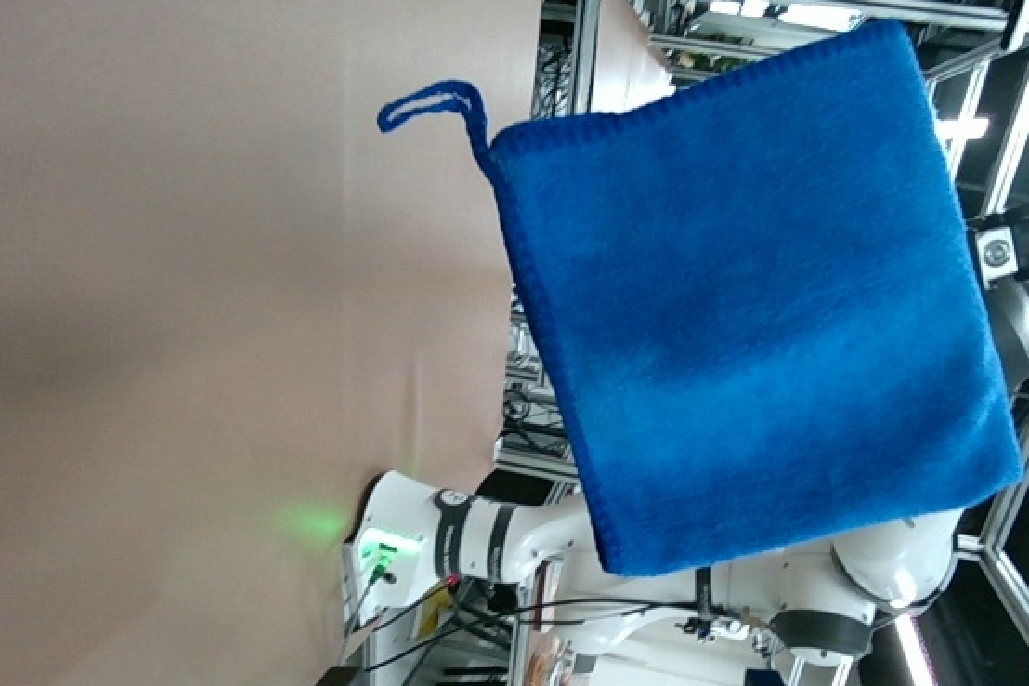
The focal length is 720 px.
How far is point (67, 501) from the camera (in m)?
0.506
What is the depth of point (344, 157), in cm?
79.1
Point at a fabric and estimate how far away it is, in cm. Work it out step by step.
Location: (740, 257)
Opposite edges: (657, 103), (759, 550)
Size in the image = √((759 − 657)² + (550 − 103)²) = 458 px
Physical size ≈ 15.7 cm
Depth = focal length × physical size ÷ size in the image = 720 × 15.7 ÷ 458 = 24.7 cm
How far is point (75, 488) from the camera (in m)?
0.510
